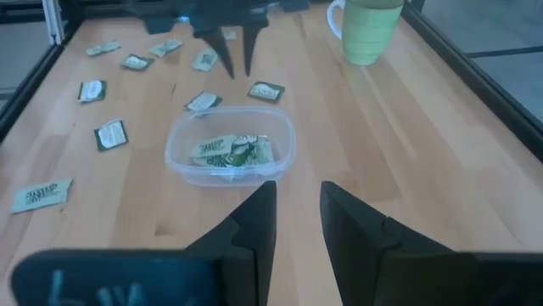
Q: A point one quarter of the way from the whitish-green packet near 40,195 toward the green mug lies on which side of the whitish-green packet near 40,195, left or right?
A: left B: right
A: B
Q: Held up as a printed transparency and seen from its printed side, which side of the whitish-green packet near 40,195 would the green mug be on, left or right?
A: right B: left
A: A
